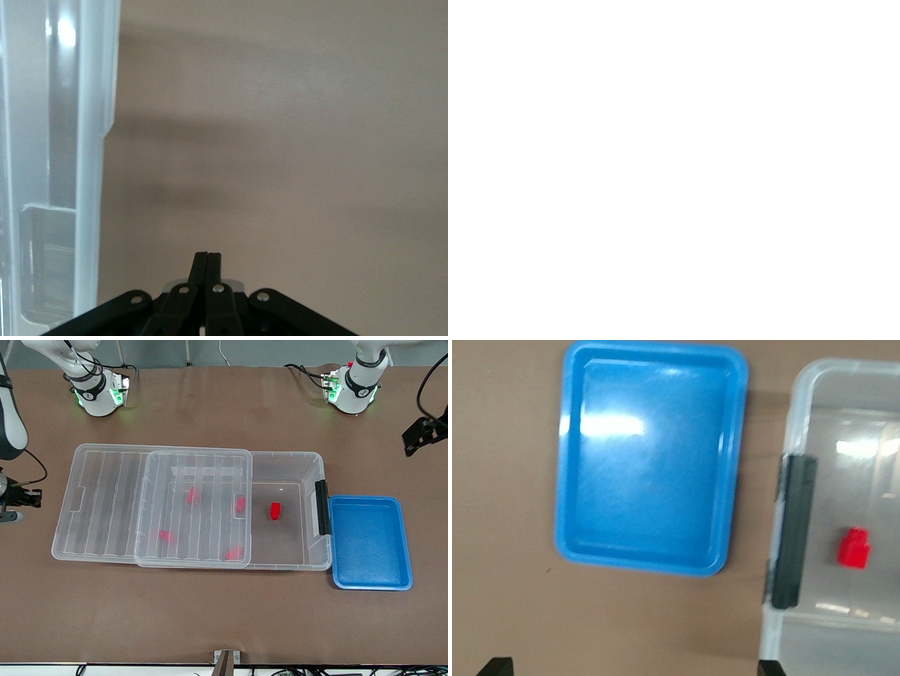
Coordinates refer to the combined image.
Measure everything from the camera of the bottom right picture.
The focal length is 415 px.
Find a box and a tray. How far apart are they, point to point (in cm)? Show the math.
Box: at (818, 630), depth ~ 64.1 cm
Tray: at (653, 470), depth ~ 63.3 cm
Offset across the image ~ 35.7 cm
Depth offset = 64.1 - 63.3 = 0.8 cm
Straight-line distance = sqrt(offset across the image**2 + depth offset**2) = sqrt(35.7**2 + 0.8**2) = 35.7 cm
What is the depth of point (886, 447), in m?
0.60
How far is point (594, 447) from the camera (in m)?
0.63
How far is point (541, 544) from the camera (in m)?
0.67
